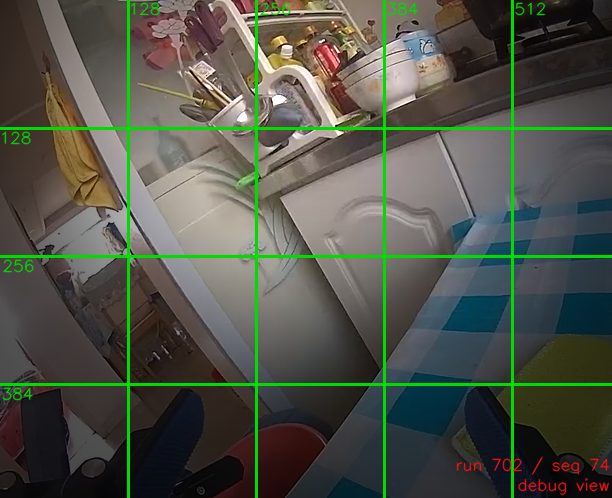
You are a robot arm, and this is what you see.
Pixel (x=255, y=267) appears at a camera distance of 842 mm.
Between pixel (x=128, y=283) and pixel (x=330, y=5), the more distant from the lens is pixel (x=128, y=283).
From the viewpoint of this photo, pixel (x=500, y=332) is 271 mm away.
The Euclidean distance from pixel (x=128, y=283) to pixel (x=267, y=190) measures 1971 mm.
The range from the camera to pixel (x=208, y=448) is 1358 mm.
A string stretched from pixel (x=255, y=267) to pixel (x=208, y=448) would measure 1023 mm.
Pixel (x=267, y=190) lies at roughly 782 mm from the camera.
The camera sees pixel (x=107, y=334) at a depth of 2318 mm.
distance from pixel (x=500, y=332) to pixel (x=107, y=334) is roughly 2691 mm
